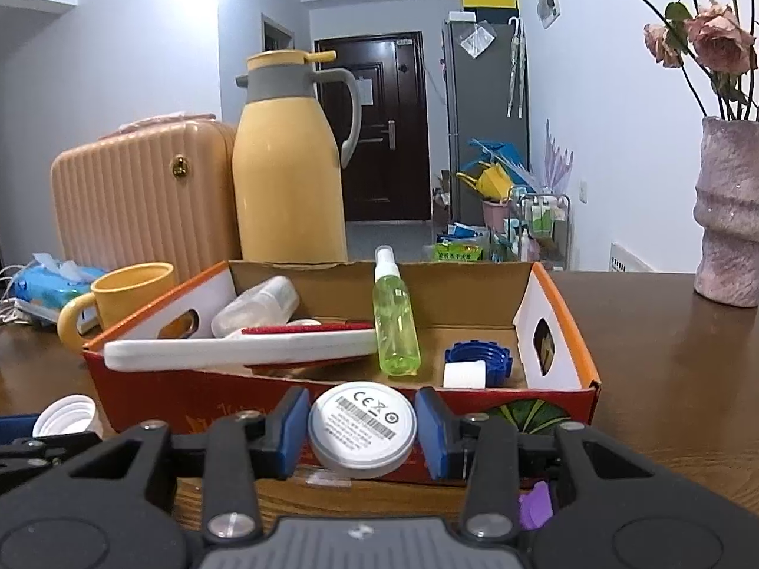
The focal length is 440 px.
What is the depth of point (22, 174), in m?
2.928
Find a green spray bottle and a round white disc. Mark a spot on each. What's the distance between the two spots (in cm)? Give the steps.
Green spray bottle: at (395, 326), depth ≈ 35.2 cm
Round white disc: at (363, 432), depth ≈ 13.0 cm
Gap across the image ≈ 3.0 cm
Depth gap = 35.2 - 13.0 = 22.2 cm
Distance = √(gap across the image² + depth gap²) = √(3.0² + 22.2²) = 22.4 cm
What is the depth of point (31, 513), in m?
0.047
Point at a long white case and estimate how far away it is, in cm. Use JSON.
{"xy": [242, 350], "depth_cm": 26.4}
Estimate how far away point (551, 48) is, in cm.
189.0
